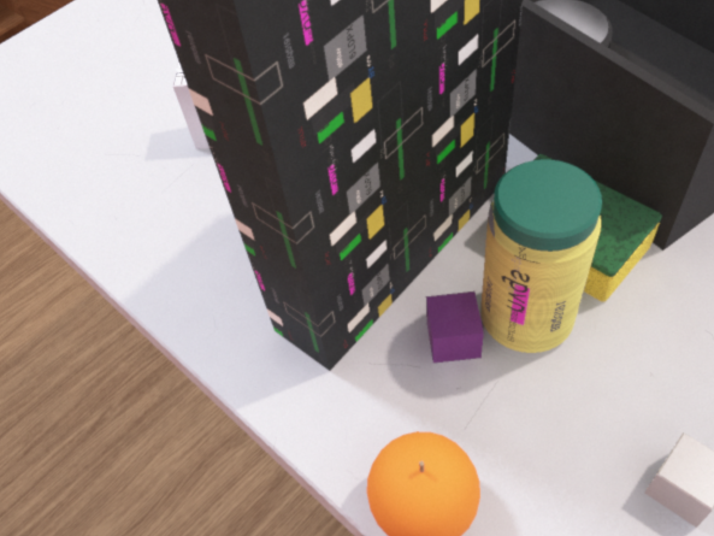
**Question:** Tell me if the jar at pixel 538,253 is nearer to the camera than 30cm. (Y/N)
**Answer:** N

**Question:** Tell me if the block at pixel 691,479 is nearer to the camera than 70cm. (Y/N)
**Answer:** Y

**Question:** Tell me if the spot at 51,53 is nearer to the camera than 43cm. (Y/N)
**Answer:** N

**Question:** Tell me if the spot at 243,57 is nearer to the camera than 20cm. (Y/N)
**Answer:** N

